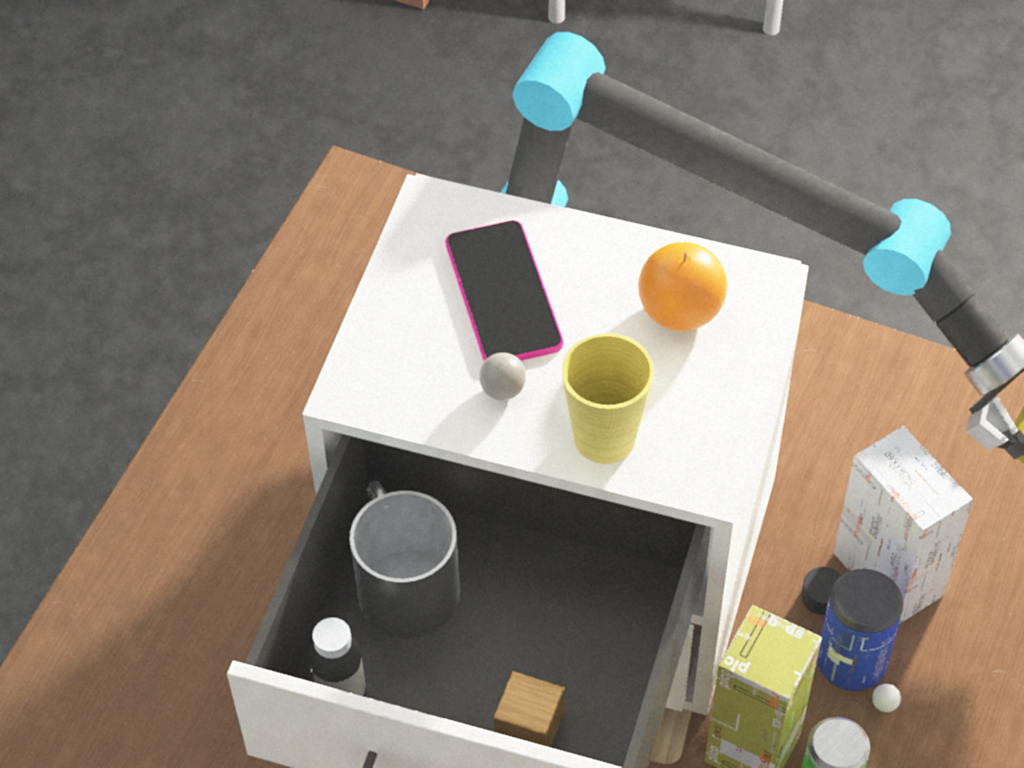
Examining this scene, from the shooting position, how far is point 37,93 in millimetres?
3756

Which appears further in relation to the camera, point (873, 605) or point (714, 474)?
point (873, 605)

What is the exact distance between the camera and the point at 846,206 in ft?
6.476

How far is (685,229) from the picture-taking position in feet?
11.692

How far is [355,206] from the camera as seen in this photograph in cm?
238.7

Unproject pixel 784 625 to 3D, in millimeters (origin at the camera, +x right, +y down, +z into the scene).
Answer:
(235, 208, 1865)

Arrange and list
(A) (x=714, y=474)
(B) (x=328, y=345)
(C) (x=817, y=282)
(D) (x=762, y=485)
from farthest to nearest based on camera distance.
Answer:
(C) (x=817, y=282), (B) (x=328, y=345), (D) (x=762, y=485), (A) (x=714, y=474)

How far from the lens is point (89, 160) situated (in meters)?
3.666

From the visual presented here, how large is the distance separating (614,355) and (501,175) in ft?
6.289

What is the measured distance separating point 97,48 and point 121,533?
1.857m

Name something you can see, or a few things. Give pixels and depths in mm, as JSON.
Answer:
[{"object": "cube", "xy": [530, 710], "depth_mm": 1778}, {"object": "cylinder", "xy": [818, 589], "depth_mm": 2074}]

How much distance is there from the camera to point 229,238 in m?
3.564

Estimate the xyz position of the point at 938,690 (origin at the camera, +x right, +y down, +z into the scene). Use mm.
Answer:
(401, 288, 2037)

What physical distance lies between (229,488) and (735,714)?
23.07 inches

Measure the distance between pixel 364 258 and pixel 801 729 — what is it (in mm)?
713

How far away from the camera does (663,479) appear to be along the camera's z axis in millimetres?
1768

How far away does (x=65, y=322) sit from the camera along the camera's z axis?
346.9 cm

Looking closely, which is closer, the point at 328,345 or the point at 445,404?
the point at 445,404
